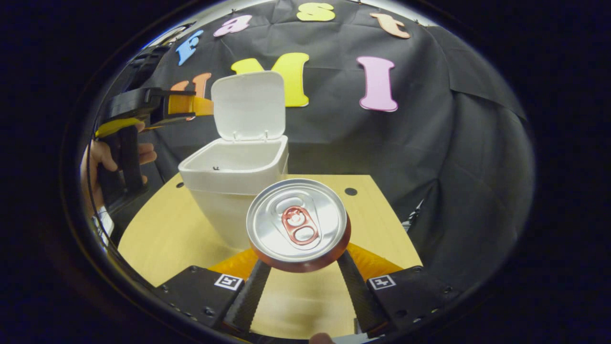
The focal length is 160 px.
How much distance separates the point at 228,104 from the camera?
27.6 cm

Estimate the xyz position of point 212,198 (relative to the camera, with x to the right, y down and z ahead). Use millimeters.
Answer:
(-151, 21, 228)

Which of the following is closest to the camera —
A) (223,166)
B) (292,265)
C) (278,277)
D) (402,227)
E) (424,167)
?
(292,265)

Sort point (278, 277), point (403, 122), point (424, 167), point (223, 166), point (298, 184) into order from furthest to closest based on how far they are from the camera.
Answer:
point (424, 167), point (403, 122), point (223, 166), point (278, 277), point (298, 184)

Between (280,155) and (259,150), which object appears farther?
(259,150)

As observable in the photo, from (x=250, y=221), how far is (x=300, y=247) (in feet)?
0.129

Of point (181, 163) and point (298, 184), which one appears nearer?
point (298, 184)

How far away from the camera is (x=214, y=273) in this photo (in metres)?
0.070

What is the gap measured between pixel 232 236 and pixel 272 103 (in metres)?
0.342

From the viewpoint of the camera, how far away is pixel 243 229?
0.925ft

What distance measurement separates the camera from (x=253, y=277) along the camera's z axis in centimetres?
8.0

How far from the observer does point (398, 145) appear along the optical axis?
599 millimetres

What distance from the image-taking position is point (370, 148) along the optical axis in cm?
62.3

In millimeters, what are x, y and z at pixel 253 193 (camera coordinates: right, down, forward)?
(-71, 9, 212)

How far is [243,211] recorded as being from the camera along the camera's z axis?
24.1cm

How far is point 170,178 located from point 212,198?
91.3cm

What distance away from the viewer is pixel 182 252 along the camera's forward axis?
0.311 meters

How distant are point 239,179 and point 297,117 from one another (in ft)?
1.564

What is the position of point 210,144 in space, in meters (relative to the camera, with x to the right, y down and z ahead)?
(-0.213, -0.113, 0.302)

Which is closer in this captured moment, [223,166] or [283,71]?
[223,166]

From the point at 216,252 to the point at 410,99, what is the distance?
944mm

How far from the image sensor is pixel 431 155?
0.596 m

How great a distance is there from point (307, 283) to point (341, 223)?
284mm
